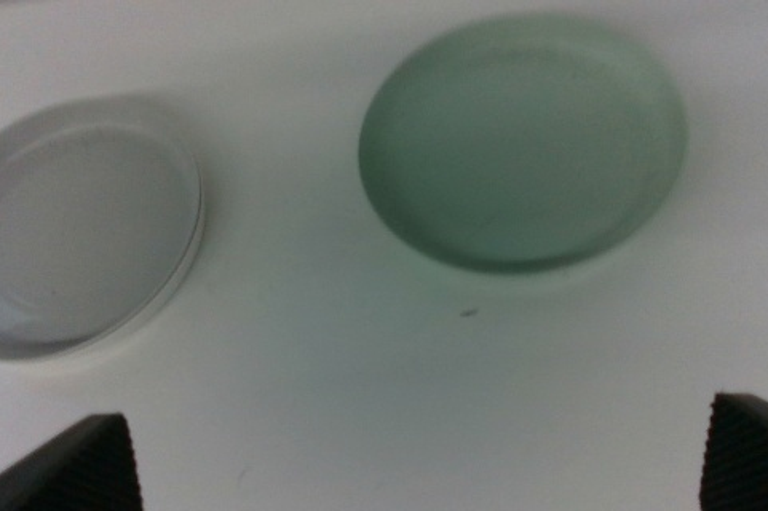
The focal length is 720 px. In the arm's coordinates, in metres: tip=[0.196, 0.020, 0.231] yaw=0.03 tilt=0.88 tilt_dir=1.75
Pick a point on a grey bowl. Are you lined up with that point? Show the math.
Grey bowl: pixel (61, 240)
Going straight down, the gripper lands: below the image
Gap right in the image ≈ -0.261 m
Gap up in the image ≈ 0.223 m
Image right, in the arm's axes = (cos(yaw), sin(yaw)) = (cos(0.03), sin(0.03)) = (1.000, 0.030)
Image up, in the arm's axes = (-sin(yaw), cos(yaw)) = (-0.030, 1.000)
Move = gap right × image right + gap up × image up = -0.261 × (1.000, 0.030) + 0.223 × (-0.030, 1.000) = (-0.268, 0.215) m
New position = tip + move = (0.196, 0.020) + (-0.268, 0.215) = (-0.072, 0.235) m
Distance to move = √((-0.268)² + 0.215²) = 0.344 m
Lined up (within 0.02 m)? 0.344 ≥ 0.02, so no
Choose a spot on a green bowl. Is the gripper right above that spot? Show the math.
Green bowl: pixel (524, 142)
Going straight down, the gripper lands: below the image
Gap right in the image ≈ 0.033 m
Gap up in the image ≈ 0.261 m
Image right, in the arm's axes = (cos(yaw), sin(yaw)) = (cos(0.03), sin(0.03)) = (1.000, 0.030)
Image up, in the arm's axes = (-sin(yaw), cos(yaw)) = (-0.030, 1.000)
Move = gap right × image right + gap up × image up = 0.033 × (1.000, 0.030) + 0.261 × (-0.030, 1.000) = (0.025, 0.262) m
New position = tip + move = (0.196, 0.020) + (0.025, 0.262) = (0.221, 0.282) m
Distance to move = √(0.025² + 0.262²) = 0.263 m
Lined up (within 0.02 m)? 0.263 ≥ 0.02, so no
